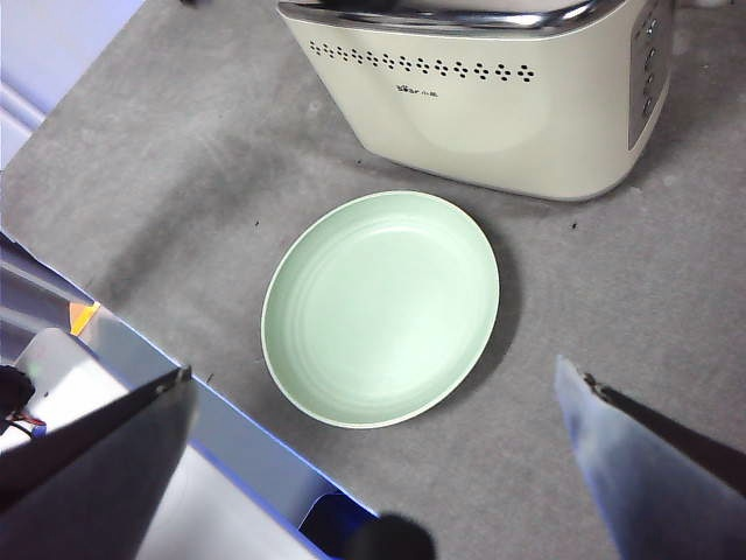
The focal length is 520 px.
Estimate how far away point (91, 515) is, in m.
0.09
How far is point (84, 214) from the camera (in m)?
0.64
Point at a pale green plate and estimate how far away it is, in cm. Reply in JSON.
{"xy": [379, 314], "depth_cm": 42.6}
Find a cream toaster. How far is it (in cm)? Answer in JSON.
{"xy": [532, 98], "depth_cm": 31.0}
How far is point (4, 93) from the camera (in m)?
1.22
